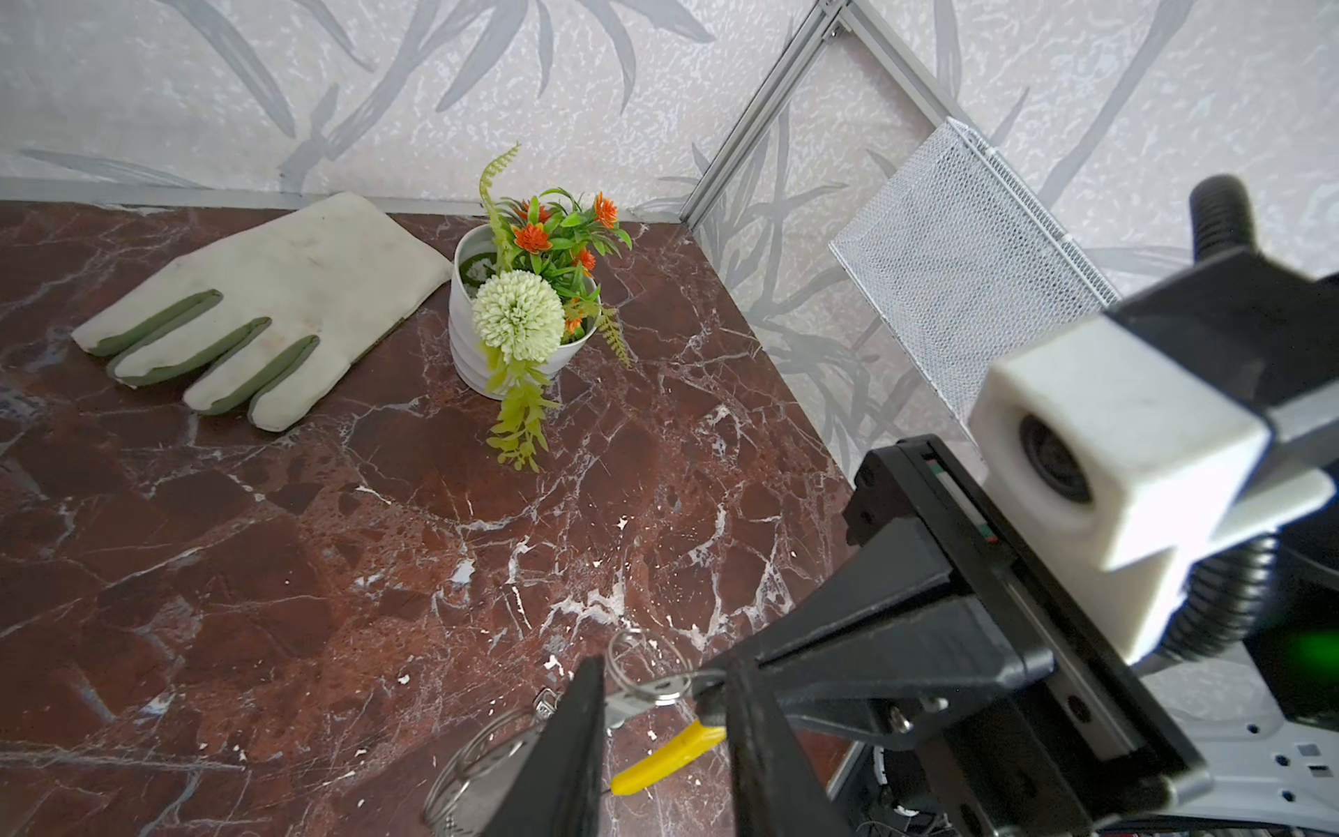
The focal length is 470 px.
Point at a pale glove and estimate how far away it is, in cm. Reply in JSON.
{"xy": [281, 300], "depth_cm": 39.4}
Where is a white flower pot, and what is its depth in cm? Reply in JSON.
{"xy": [471, 370], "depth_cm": 43.3}
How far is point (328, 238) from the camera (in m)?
0.446
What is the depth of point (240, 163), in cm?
44.0
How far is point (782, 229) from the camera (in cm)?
79.6
